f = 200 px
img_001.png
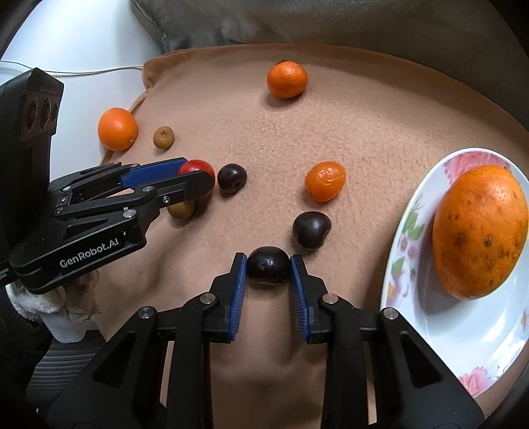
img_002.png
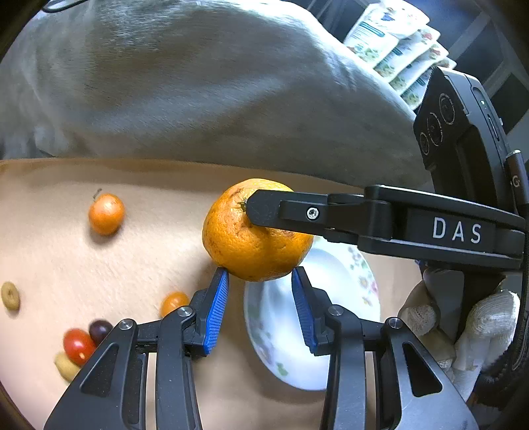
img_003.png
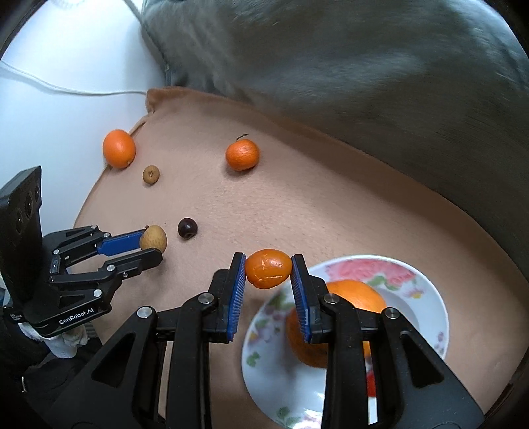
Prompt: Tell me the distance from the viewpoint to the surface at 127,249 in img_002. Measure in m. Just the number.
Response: 0.160

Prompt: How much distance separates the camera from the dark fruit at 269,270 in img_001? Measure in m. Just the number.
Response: 0.110

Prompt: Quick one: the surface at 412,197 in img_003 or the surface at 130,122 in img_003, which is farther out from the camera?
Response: surface at 130,122 in img_003

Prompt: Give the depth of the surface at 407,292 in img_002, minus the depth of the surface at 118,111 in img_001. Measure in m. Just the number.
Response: 0.106

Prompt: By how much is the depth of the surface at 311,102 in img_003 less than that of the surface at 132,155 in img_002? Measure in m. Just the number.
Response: 0.023

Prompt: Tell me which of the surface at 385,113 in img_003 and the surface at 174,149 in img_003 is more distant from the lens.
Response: surface at 174,149 in img_003

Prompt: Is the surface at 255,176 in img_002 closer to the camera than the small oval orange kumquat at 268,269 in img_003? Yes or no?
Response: No.

